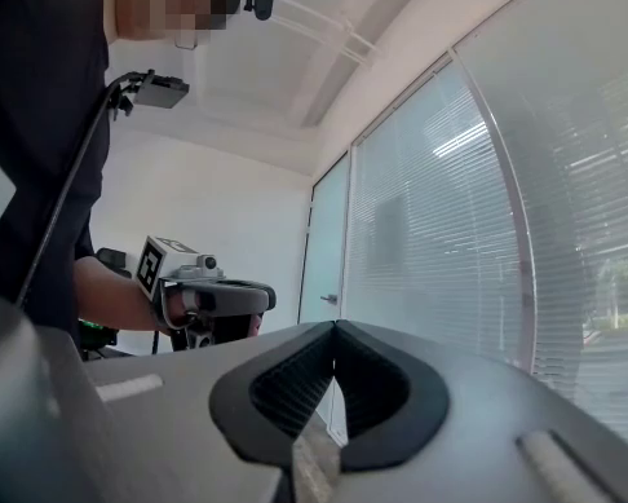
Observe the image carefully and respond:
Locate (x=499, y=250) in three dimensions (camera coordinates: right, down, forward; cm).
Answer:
(55.7, 1.3, 44.4)

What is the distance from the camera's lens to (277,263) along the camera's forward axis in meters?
1.96

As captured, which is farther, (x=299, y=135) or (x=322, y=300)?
(x=299, y=135)

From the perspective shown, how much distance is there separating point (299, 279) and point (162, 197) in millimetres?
1608

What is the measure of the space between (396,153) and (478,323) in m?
0.92

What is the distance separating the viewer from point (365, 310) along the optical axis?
103.6cm

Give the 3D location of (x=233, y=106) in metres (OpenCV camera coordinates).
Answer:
(-1.063, -1.758, 1.996)

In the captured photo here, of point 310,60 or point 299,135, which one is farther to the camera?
point 299,135

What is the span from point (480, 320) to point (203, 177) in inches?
92.28

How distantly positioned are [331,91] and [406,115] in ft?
4.98

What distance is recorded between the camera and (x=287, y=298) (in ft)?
6.40

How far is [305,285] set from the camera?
190.0 centimetres

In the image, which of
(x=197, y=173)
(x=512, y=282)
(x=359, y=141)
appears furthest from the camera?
(x=197, y=173)

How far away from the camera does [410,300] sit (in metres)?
0.77

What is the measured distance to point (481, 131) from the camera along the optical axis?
47.7cm

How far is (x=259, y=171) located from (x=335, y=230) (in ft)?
3.87

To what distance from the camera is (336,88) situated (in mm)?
1815

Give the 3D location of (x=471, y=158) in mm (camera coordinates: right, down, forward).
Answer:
(577, -334, 535)

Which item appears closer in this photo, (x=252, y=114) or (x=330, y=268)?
(x=330, y=268)

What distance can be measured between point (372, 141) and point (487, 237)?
100.2 centimetres

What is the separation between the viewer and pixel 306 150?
7.387 feet

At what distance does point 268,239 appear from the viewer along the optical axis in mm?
1966

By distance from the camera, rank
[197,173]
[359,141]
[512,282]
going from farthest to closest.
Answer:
[197,173]
[359,141]
[512,282]
